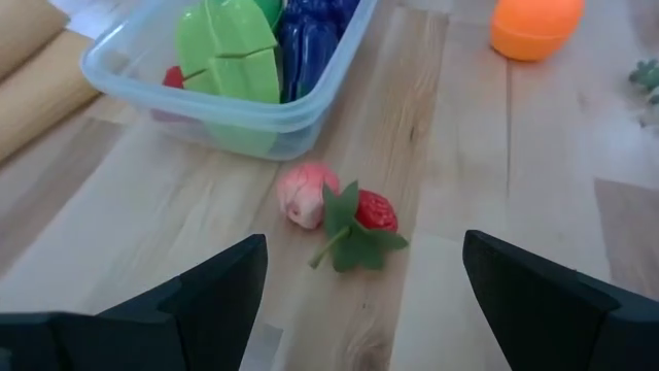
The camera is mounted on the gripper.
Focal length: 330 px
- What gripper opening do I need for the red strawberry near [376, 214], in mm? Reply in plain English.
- The real-world width of the red strawberry near [376, 214] is close to 15mm.
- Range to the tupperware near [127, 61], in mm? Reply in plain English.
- The depth of the tupperware near [127, 61] is 166mm.
